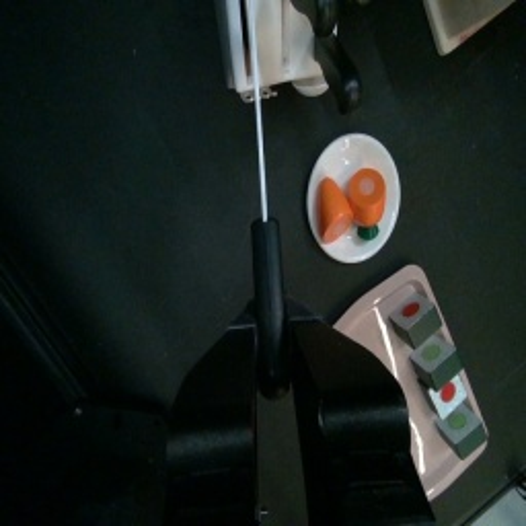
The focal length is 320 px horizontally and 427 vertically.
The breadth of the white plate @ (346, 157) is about 9.6 centimetres.
